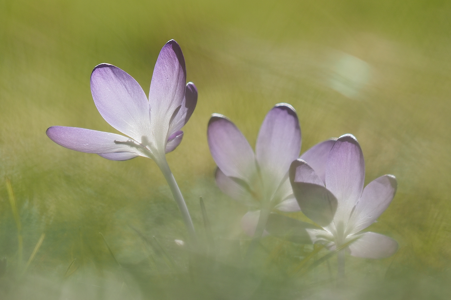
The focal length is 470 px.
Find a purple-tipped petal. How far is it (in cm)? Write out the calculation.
Pixel: (91, 140)
Edge pixels: (46, 132), (139, 146)
Size in the image = √((139 - 46)² + (146 - 132)²) = 94 px
Actual size ≈ 3.1 cm
Distance from the camera = focal length · actual size / size in the image = 470 · 3.1 / 94 = 15.5 cm
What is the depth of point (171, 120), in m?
0.157
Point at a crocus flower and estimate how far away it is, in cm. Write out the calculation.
Pixel: (138, 115)
Edge pixels: (81, 151), (185, 79)
Size in the image = √((185 - 81)² + (151 - 79)²) = 126 px
Actual size ≈ 4.4 cm
Distance from the camera = focal length · actual size / size in the image = 470 · 4.4 / 126 = 16.4 cm
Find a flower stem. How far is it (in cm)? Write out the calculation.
Pixel: (178, 198)
Edge pixels: (161, 159), (195, 242)
Size in the image = √((195 - 161)² + (242 - 159)²) = 90 px
Actual size ≈ 3.2 cm
Distance from the camera = focal length · actual size / size in the image = 470 · 3.2 / 90 = 16.7 cm
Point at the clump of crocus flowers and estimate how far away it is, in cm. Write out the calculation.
Pixel: (239, 164)
Edge pixels: (93, 94), (396, 242)
Size in the image = √((396 - 93)² + (242 - 94)²) = 337 px
Actual size ≈ 11.6 cm
Distance from the camera = focal length · actual size / size in the image = 470 · 11.6 / 337 = 16.2 cm
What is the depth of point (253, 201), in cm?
17.0
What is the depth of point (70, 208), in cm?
21.2
